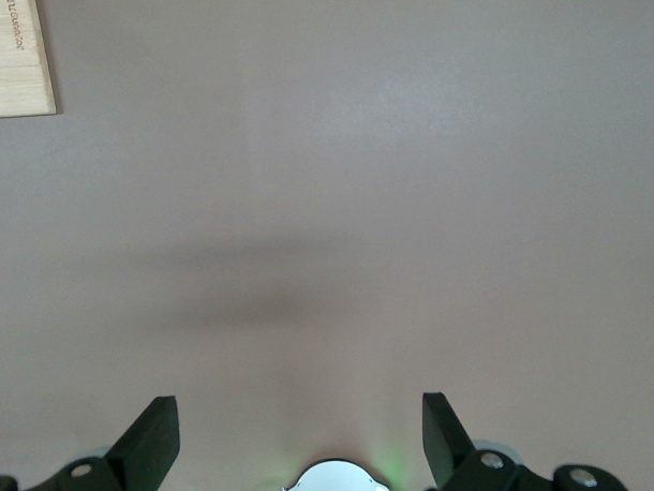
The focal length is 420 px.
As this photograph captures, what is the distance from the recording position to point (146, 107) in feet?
1.99

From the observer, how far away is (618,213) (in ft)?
2.04

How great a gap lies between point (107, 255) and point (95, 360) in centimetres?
18.5

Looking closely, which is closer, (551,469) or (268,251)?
(268,251)

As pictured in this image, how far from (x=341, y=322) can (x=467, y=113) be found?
14.50 inches

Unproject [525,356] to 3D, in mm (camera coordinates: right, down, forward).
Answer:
(324, 181, 669)

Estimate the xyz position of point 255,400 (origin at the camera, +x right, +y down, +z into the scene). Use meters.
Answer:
(-0.120, 0.262, 0.696)

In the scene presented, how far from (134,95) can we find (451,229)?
50.9cm

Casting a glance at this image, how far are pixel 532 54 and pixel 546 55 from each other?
20 mm

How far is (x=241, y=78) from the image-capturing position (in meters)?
0.59

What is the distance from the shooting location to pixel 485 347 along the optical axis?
0.67 m

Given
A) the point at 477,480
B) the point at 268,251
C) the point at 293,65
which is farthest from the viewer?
the point at 268,251

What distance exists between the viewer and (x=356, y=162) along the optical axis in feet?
2.02

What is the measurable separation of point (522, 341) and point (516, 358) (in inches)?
1.22

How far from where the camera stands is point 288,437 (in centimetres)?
70.9

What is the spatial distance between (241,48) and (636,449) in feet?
2.99

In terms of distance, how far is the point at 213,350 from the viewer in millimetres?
680

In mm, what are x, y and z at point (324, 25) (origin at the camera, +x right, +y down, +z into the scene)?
(-4, -307, 579)

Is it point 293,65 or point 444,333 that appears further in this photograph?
point 444,333

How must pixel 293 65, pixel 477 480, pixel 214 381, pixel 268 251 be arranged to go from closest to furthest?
pixel 477 480 < pixel 293 65 < pixel 268 251 < pixel 214 381

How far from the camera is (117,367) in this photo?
689 mm

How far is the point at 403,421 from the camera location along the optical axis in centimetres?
69.8
